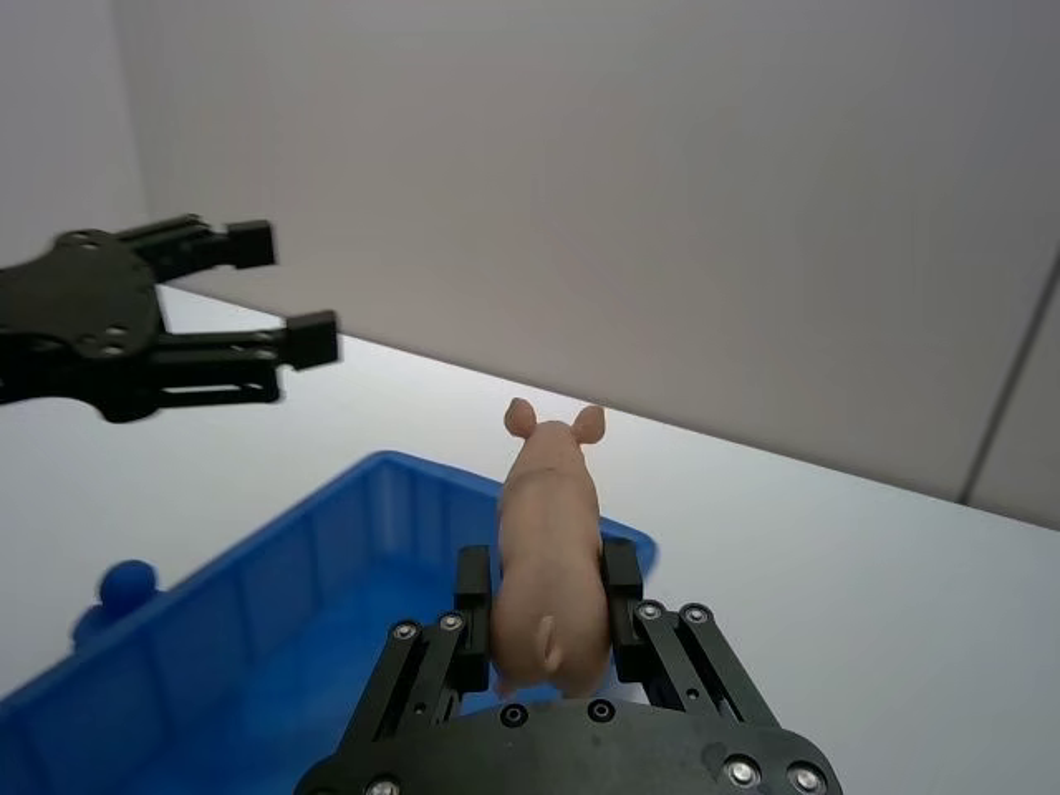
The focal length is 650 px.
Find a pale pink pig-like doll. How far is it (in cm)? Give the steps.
Position in the image: (547, 537)
Endpoints: (499, 547), (600, 547)
Size in the image = 600 - 499 = 101 px
True size ~ 2.5 cm
Depth = focal length * true size / size in the image = 650 * 2.5 / 101 = 16.1 cm
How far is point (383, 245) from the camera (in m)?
0.697
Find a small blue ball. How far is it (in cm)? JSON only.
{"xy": [125, 582], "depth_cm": 32.7}
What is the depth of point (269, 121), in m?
0.705
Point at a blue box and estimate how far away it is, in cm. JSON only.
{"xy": [332, 557], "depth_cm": 36.5}
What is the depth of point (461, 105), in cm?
59.5
